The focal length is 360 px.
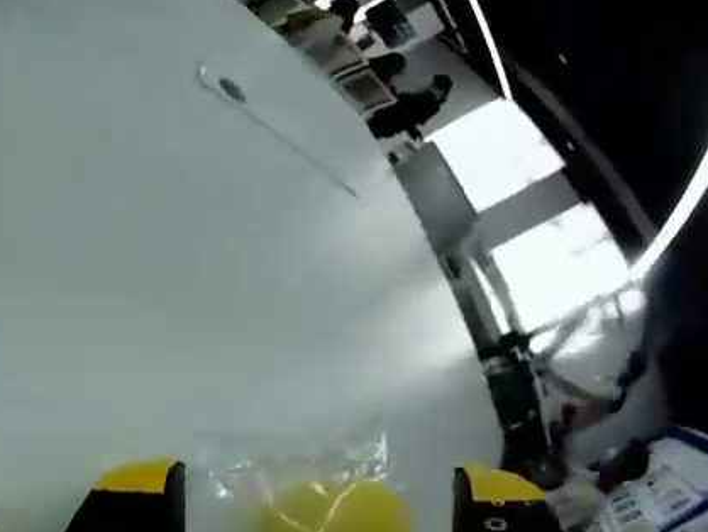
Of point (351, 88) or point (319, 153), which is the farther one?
point (351, 88)

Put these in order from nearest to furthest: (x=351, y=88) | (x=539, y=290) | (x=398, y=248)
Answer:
(x=398, y=248) → (x=351, y=88) → (x=539, y=290)

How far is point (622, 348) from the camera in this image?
3.279 meters

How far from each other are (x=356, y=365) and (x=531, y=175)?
4966 mm

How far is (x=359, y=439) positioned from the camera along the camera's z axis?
23.1 centimetres

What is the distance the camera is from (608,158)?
3261mm

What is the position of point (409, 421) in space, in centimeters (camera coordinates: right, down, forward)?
(5.5, 14.5, 31.5)

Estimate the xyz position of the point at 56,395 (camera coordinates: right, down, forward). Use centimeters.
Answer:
(-10.0, 4.2, 8.5)

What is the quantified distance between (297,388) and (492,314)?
200.3cm

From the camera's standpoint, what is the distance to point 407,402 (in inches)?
13.07

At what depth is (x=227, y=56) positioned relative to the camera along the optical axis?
38.6 cm

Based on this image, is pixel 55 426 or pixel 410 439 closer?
pixel 55 426

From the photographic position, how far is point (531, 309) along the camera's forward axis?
403.0 centimetres

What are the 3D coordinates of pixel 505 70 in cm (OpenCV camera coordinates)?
(220.5, -280.9, 424.3)

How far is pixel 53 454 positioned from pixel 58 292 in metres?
0.062

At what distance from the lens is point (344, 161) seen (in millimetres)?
586

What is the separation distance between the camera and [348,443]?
0.218m

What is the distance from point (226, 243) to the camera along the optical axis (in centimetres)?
21.3

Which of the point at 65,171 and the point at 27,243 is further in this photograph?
the point at 65,171

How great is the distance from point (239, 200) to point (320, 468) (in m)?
0.190

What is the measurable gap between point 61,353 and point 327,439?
0.160 meters

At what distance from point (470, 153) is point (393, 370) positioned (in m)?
5.100

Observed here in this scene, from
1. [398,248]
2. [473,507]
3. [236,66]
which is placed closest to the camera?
[473,507]
